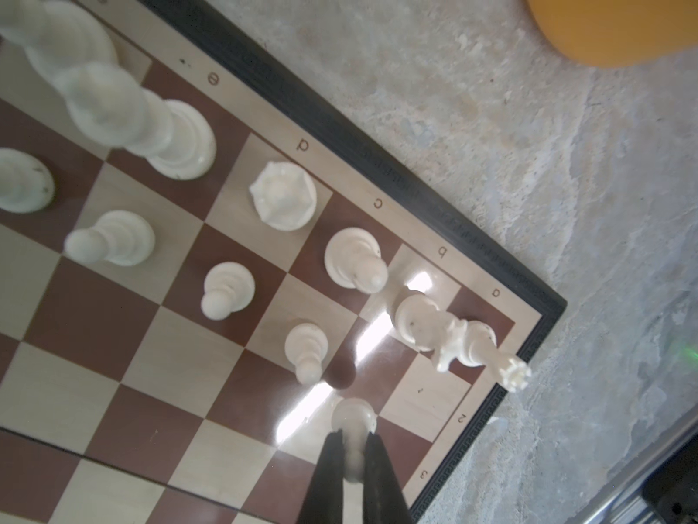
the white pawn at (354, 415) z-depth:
10.1 centimetres
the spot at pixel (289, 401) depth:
11.4 centimetres
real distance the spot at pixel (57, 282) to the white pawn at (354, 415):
10.5 centimetres
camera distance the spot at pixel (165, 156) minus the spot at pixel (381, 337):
-3.6 centimetres
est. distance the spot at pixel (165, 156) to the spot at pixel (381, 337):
9.1 centimetres
